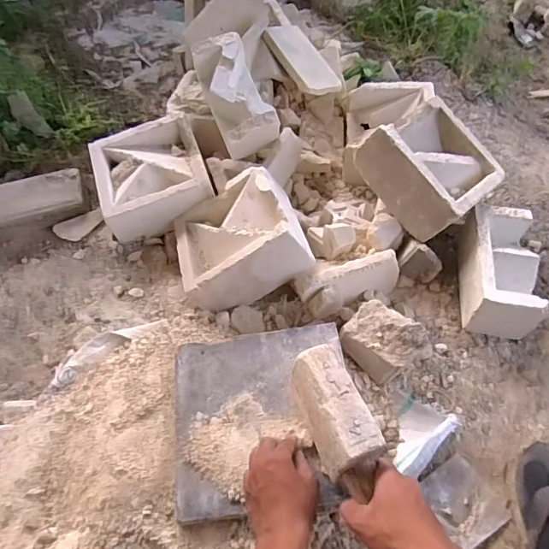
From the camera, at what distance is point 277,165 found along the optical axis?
0.933 meters

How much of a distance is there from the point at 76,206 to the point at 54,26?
815 mm

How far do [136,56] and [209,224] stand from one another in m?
0.742

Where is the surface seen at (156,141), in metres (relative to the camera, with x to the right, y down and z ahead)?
(-0.234, -0.262, 0.960)

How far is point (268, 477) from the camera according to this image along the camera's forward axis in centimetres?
53.0

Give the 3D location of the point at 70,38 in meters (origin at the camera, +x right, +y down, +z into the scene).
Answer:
(-0.586, -0.677, 1.397)

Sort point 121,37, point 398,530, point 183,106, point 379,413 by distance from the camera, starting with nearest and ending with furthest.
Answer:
point 398,530, point 379,413, point 183,106, point 121,37

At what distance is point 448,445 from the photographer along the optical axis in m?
0.698

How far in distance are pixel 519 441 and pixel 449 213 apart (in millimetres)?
359

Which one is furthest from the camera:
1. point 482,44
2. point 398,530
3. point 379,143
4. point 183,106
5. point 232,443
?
point 482,44

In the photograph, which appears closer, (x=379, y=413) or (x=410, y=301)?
(x=379, y=413)

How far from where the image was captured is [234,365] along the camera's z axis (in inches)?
28.01

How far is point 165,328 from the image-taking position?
791mm

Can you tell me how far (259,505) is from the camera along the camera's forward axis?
1.708 feet

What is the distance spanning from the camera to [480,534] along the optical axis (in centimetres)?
62.9

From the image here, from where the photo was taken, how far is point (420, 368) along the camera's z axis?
0.772m

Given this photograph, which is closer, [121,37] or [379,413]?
[379,413]

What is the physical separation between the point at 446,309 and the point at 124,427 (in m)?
0.555

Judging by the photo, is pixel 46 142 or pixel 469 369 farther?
pixel 46 142

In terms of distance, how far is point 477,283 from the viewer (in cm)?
77.6

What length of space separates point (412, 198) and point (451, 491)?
1.476 ft

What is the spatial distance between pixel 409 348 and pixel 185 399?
0.322 meters

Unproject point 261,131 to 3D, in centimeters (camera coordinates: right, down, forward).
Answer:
(-2.4, -26.0, 88.3)
